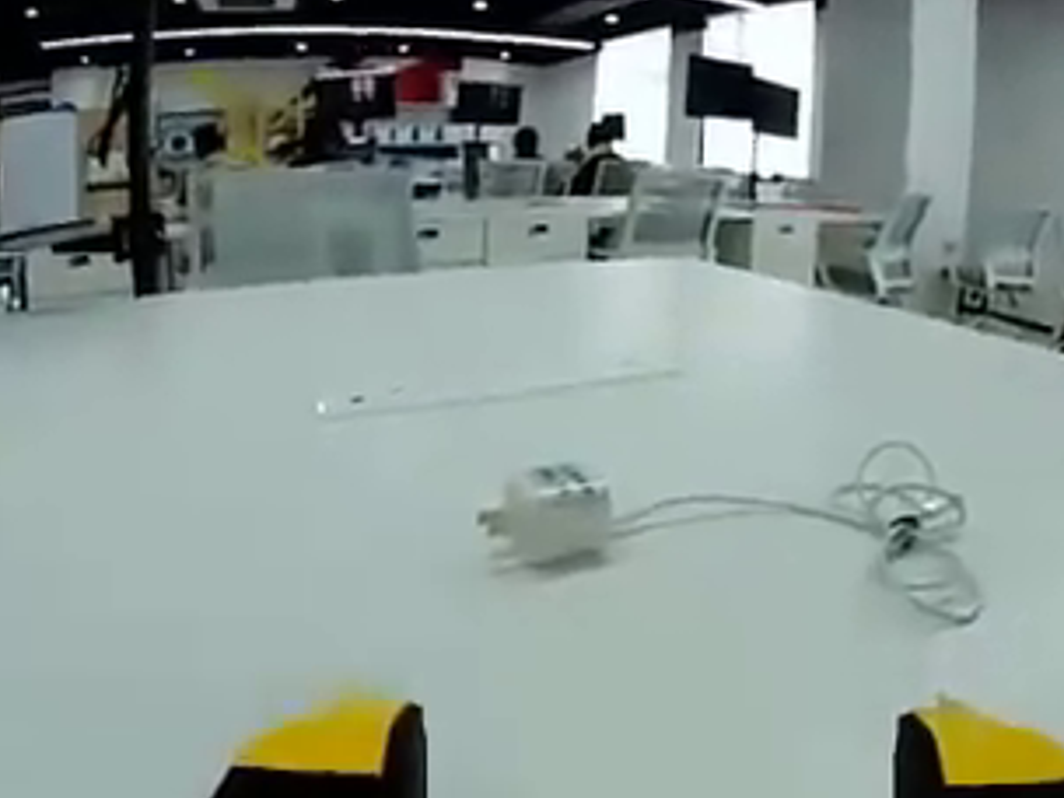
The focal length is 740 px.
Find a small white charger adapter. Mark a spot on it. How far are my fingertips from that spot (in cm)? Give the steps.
Where the fingertips would meet: at (623, 645), depth ≈ 12.4 cm
Small white charger adapter: at (558, 512), depth ≈ 31.8 cm
Ahead = object depth - fingertip depth = 31.8 - 12.4 = 19.4 cm
Right of the fingertips ≈ -3.3 cm
Down from the fingertips ≈ 1.6 cm
Total distance = sqrt(ahead^2 + right^2 + down^2) = sqrt(19.4^2 + (-3.3)^2 + 1.6^2) = 19.7 cm
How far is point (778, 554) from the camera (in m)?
0.334
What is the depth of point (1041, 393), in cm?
60.4
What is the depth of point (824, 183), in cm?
477.4
